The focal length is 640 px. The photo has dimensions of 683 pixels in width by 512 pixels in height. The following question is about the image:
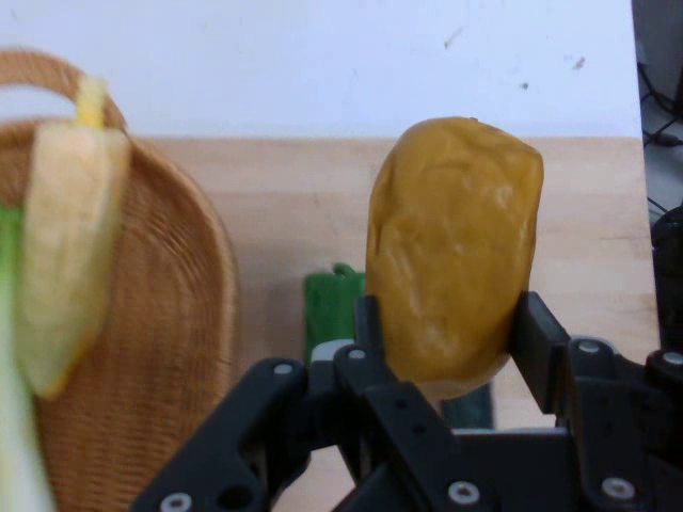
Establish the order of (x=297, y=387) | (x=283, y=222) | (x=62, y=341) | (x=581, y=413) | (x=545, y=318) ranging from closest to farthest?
(x=581, y=413) < (x=297, y=387) < (x=545, y=318) < (x=62, y=341) < (x=283, y=222)

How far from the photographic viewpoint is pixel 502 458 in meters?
0.113

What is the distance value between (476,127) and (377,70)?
310mm

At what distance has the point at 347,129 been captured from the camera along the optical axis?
48.3 cm

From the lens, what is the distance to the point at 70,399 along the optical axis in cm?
42.8

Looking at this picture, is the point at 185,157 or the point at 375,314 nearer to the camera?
the point at 375,314

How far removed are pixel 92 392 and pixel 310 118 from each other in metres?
0.246

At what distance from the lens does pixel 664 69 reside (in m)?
1.092

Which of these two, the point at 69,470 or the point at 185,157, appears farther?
the point at 185,157

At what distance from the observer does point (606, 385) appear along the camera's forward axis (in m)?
0.124

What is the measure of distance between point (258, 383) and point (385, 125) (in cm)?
37.2

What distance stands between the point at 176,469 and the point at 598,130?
1.467ft

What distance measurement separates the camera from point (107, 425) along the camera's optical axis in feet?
1.396

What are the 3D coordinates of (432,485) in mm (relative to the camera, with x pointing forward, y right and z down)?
(94, 13, 33)

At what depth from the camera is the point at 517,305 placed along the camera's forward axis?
193mm

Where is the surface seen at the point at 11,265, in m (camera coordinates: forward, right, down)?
(0.425, -0.216, 0.006)

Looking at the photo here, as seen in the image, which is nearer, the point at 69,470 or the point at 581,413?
the point at 581,413

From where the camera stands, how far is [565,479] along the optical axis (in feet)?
0.349

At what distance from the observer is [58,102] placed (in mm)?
493

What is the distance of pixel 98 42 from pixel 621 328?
441mm

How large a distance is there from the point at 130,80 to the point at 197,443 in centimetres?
44.0

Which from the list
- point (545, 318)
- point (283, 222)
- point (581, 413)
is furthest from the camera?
point (283, 222)

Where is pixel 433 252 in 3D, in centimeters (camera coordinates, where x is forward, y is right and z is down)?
(18.8, 2.7, -0.1)
